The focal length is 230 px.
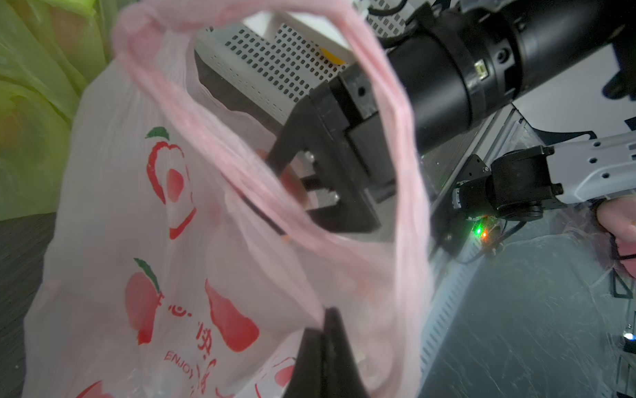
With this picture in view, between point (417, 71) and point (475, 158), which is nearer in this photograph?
point (417, 71)

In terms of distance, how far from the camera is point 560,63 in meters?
0.109

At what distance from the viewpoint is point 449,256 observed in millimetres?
395

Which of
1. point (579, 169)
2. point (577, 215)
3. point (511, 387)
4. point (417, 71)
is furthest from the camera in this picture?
point (577, 215)

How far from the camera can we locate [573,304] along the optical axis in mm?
468

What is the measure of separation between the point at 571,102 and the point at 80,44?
0.809 meters

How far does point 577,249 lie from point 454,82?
0.670 metres

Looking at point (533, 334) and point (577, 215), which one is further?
point (577, 215)

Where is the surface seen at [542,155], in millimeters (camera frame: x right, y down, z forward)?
(281, -51, 284)

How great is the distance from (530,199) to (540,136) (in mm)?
404

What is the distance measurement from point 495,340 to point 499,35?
461 mm

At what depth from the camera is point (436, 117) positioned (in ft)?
0.371

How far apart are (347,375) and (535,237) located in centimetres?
60.3

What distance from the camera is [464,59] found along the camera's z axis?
104mm

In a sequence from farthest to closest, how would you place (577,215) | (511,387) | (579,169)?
1. (577,215)
2. (511,387)
3. (579,169)

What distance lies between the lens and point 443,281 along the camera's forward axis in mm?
381

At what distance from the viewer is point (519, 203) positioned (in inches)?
12.46

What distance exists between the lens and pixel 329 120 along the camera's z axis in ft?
0.358

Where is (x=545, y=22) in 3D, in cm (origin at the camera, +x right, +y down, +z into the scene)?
(10.2, -7.4, 10.0)

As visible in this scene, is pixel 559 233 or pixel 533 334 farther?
pixel 559 233

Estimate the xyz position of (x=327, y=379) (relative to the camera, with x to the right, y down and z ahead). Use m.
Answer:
(0.002, 0.044, 0.062)

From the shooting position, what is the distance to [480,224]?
0.425 m
